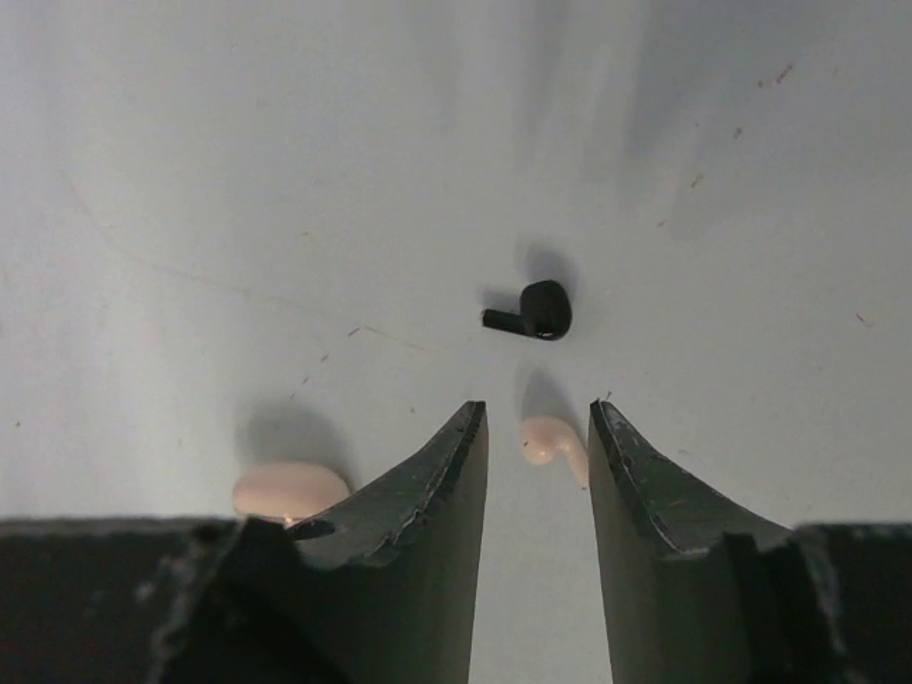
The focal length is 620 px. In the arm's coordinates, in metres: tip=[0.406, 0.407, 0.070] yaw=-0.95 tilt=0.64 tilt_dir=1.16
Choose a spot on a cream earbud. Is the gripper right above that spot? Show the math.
Cream earbud: pixel (546, 433)
Where the gripper would land: (593, 352)
Gap right in the picture: about -0.014 m
Gap up in the picture: about -0.028 m
Picture right, in the arm's axes = (cos(yaw), sin(yaw)) = (cos(-0.95), sin(-0.95)) = (0.582, -0.813)
Picture up, in the arm's axes = (-sin(yaw), cos(yaw)) = (0.813, 0.582)
Move = gap right * picture right + gap up * picture up = -0.014 * (0.582, -0.813) + (-0.028) * (0.813, 0.582) = (-0.031, -0.005) m
New position = tip + move = (0.406, 0.407) + (-0.031, -0.005) = (0.375, 0.402) m
Distance to move = sqrt((-0.031)^2 + (-0.005)^2) = 0.031 m
Lined up (within 0.02 m)? 0.031 >= 0.02, so no
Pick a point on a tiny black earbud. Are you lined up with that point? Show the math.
Tiny black earbud: pixel (542, 321)
Where the gripper would land: (593, 352)
Gap right in the picture: about -0.013 m
Gap up in the picture: about 0.012 m
Picture right, in the arm's axes = (cos(yaw), sin(yaw)) = (cos(-0.95), sin(-0.95)) = (0.582, -0.813)
Picture up, in the arm's axes = (-sin(yaw), cos(yaw)) = (0.813, 0.582)
Move = gap right * picture right + gap up * picture up = -0.013 * (0.582, -0.813) + 0.012 * (0.813, 0.582) = (0.002, 0.018) m
New position = tip + move = (0.406, 0.407) + (0.002, 0.018) = (0.408, 0.425) m
Distance to move = sqrt(0.002^2 + 0.018^2) = 0.018 m
Lined up (within 0.02 m)? 0.018 < 0.02, so yes
